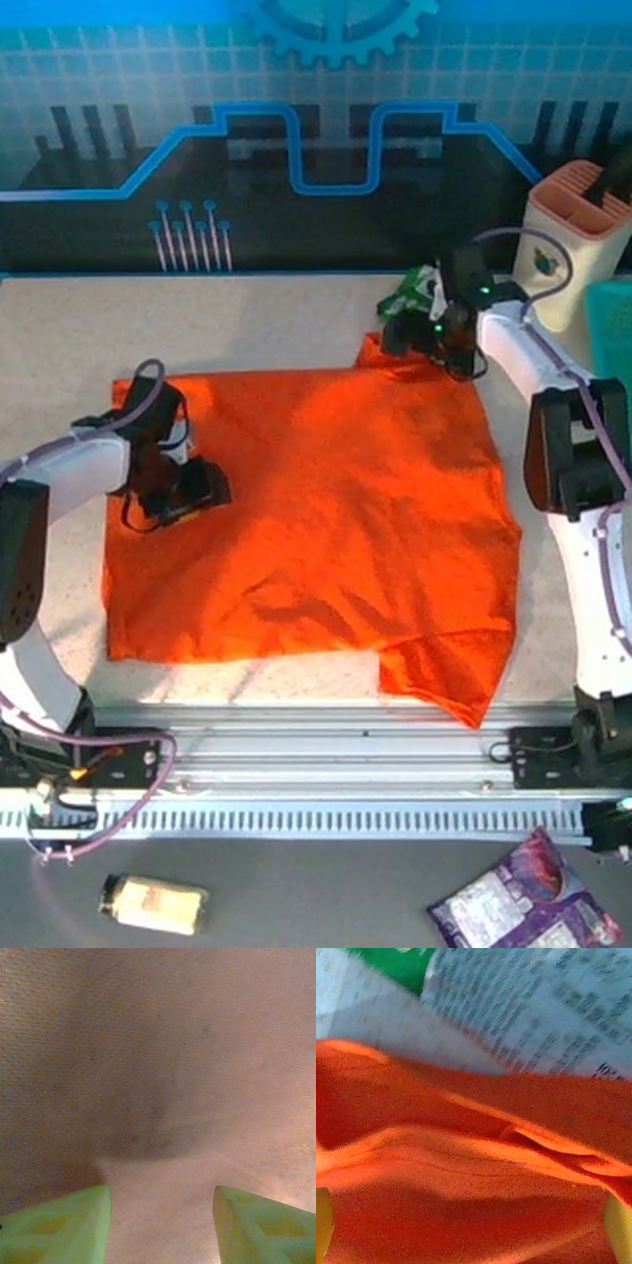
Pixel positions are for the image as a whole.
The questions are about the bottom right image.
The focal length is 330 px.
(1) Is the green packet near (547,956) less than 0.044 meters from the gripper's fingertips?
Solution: No
